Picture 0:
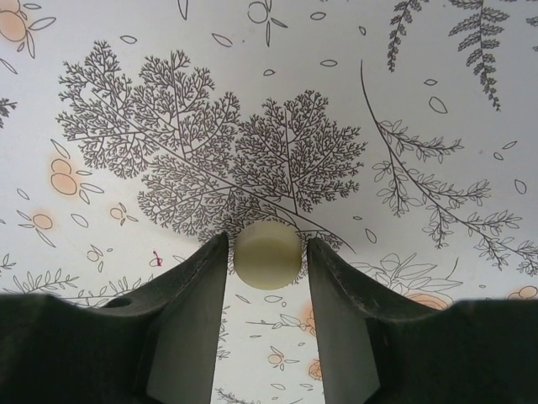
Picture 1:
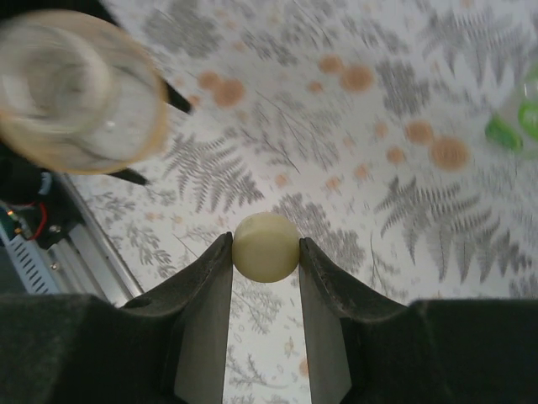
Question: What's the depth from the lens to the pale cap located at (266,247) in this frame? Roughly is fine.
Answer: That's 138 millimeters.

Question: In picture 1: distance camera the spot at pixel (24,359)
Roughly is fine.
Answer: Roughly 30 millimeters from the viewpoint.

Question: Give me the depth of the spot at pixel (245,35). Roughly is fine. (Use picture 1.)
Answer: The depth is 484 millimeters.

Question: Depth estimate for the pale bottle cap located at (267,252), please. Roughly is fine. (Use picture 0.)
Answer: 140 millimeters.

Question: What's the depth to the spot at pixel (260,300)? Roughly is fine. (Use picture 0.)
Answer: It's roughly 165 millimeters from the lens.

